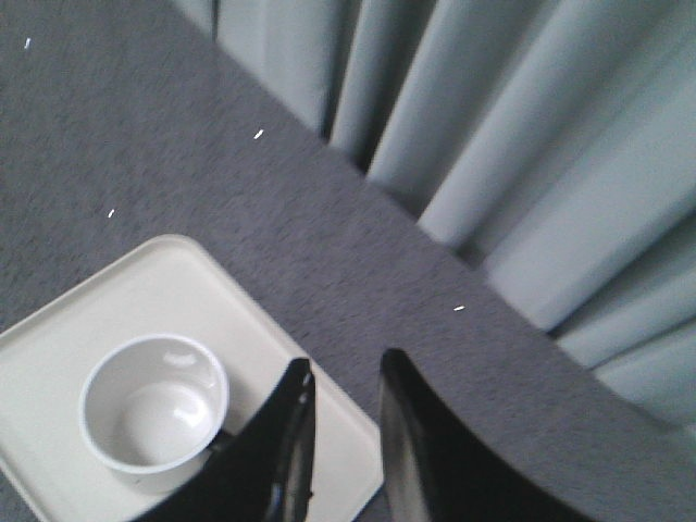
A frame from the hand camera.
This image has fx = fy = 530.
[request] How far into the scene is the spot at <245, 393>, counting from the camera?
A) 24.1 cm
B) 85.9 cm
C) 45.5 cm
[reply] C
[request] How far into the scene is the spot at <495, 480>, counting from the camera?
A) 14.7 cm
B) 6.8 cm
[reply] B
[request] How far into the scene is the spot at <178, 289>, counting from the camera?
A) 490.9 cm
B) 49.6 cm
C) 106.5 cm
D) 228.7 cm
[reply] B
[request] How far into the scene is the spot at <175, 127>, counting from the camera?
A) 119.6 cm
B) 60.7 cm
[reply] B
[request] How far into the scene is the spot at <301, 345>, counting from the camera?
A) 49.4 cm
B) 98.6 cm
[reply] A
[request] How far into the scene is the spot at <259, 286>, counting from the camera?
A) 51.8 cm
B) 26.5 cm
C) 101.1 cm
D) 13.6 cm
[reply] A
